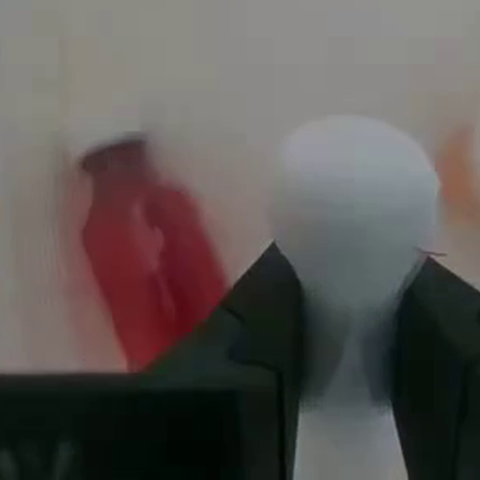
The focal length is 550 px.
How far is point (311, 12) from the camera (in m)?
0.220
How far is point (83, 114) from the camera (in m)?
0.224
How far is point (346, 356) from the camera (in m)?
0.092
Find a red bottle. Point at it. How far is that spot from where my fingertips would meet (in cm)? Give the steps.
Where the fingertips would meet: pixel (327, 270), depth ≈ 10.9 cm
Red bottle: pixel (151, 255), depth ≈ 19.6 cm
Forward = object depth - fingertip depth = 19.6 - 10.9 = 8.7 cm
Right of the fingertips ≈ -5.5 cm
Down from the fingertips ≈ 1.0 cm
Distance = sqrt(forward^2 + right^2 + down^2) = sqrt(8.7^2 + (-5.5)^2 + 1.0^2) = 10.3 cm
